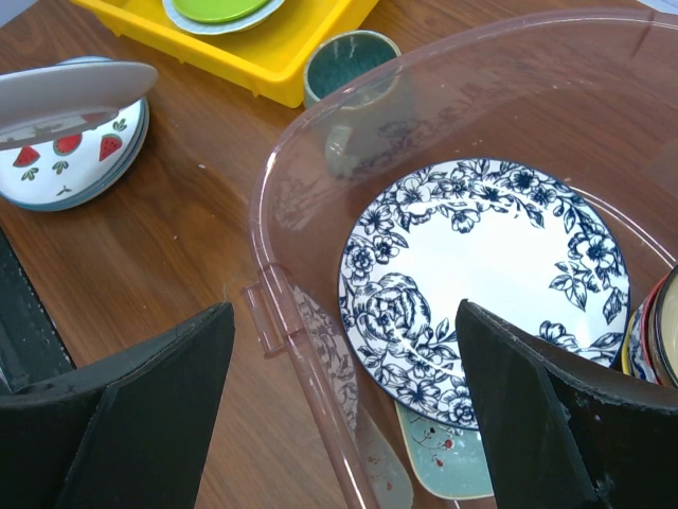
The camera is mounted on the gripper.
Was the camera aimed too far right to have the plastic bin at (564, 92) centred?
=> no
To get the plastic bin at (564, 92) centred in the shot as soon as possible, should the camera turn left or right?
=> right
